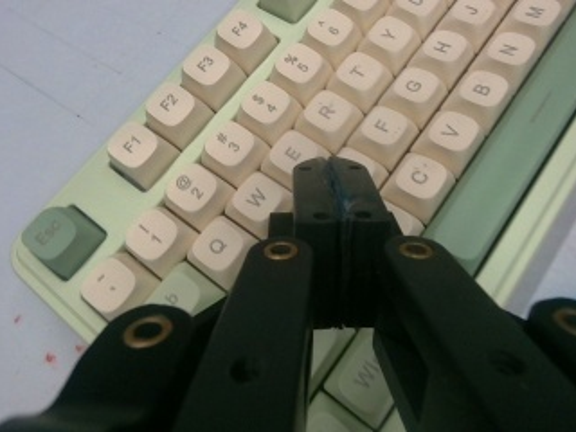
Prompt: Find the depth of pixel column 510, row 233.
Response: 111 mm

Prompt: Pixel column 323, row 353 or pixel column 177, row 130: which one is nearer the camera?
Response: pixel column 323, row 353

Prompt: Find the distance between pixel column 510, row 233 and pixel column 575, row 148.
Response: 37 mm

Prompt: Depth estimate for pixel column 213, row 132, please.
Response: 130 mm

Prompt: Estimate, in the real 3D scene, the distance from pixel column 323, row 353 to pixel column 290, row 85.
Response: 88 mm

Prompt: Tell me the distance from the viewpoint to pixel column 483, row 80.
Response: 123 mm

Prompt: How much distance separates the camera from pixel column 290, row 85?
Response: 134 mm

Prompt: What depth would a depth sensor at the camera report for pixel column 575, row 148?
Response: 117 mm

